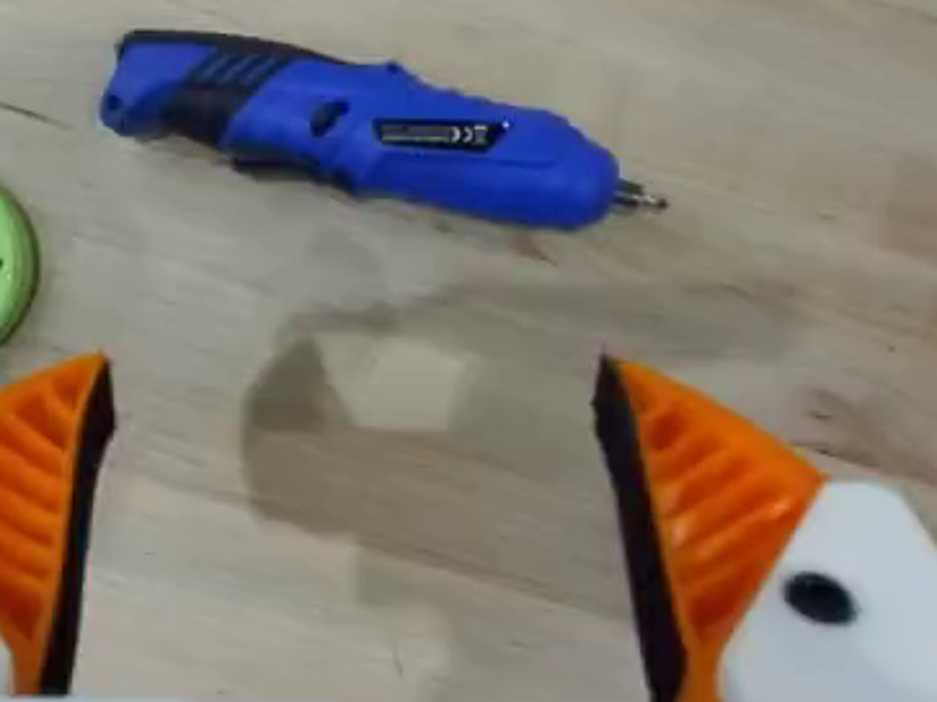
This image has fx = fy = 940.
Question: Can I get the width of the screwdriver seen at 367,132, in cm? Leave out the unit.
Answer: 5.2

Question: What length does the screwdriver seen at 367,132 have, in cm? Leave out the unit.
Answer: 20.2

Question: Give the depth of the screwdriver seen at 367,132 relative to the camera. Report lengths in cm. Leave out the unit.
Answer: 35.9

